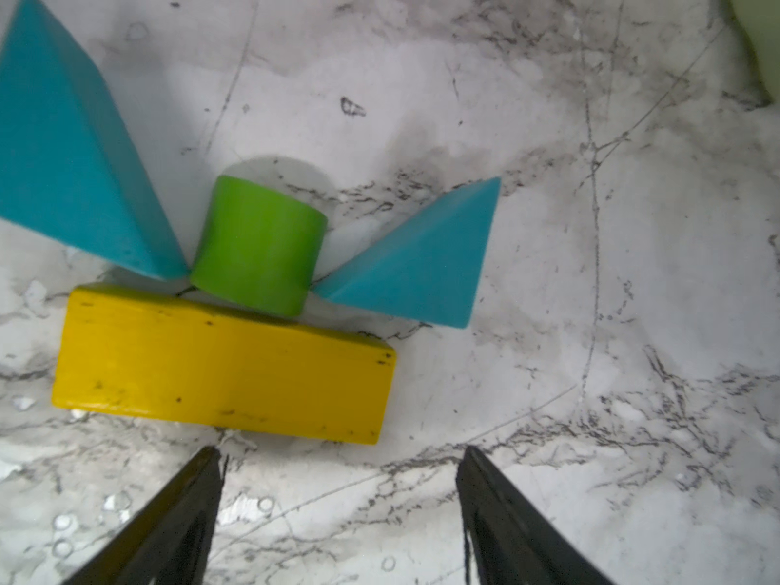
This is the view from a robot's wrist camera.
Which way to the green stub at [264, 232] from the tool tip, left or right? Left.
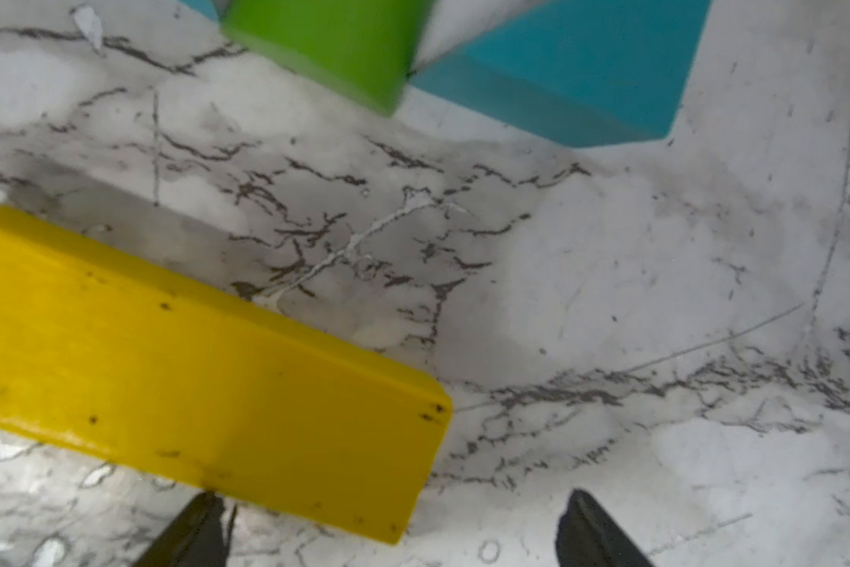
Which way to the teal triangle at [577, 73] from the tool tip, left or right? Right.
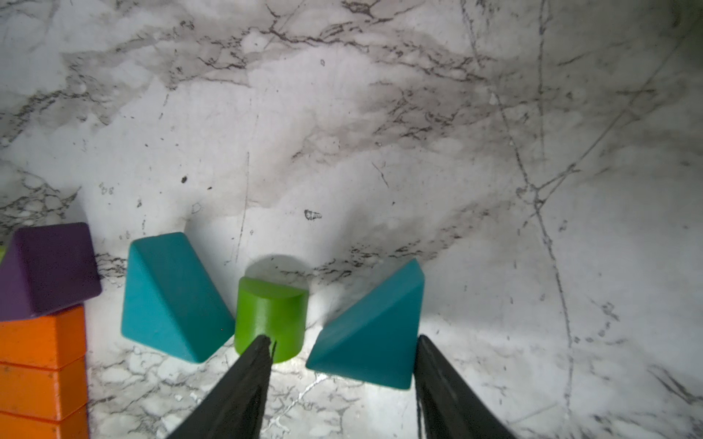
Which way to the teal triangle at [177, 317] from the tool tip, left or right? Left.
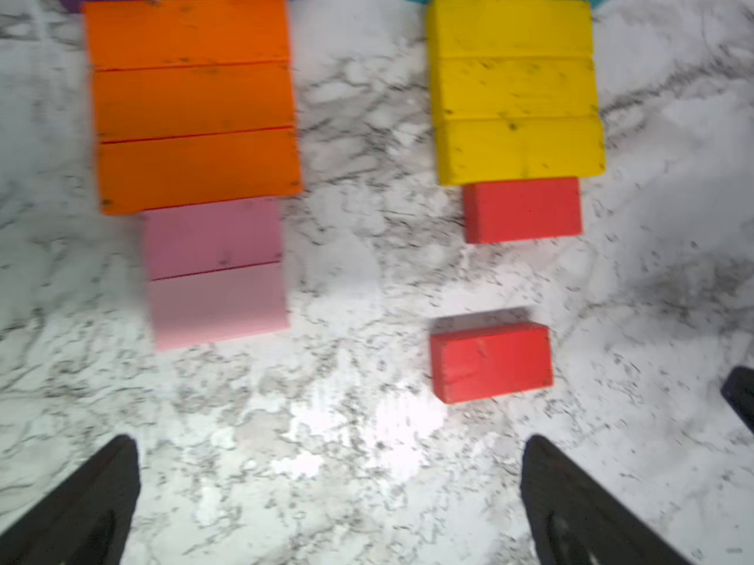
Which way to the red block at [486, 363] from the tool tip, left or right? Right.
